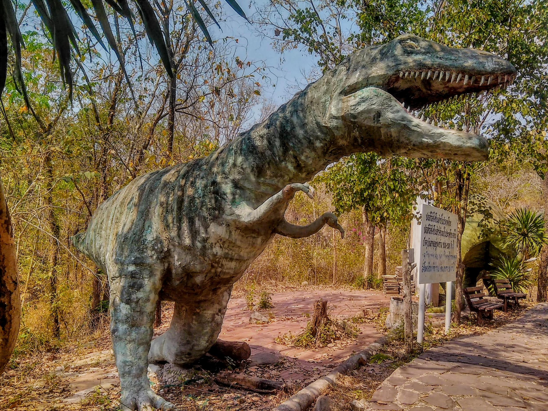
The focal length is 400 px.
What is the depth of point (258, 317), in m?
7.73
